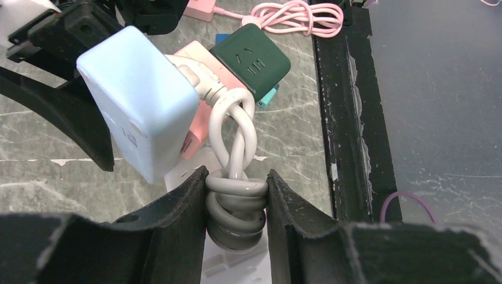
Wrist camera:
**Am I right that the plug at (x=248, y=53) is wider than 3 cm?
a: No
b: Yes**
b

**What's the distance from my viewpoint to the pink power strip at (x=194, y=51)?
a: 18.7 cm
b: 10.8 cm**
a

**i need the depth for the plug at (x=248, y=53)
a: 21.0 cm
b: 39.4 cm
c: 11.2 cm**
a

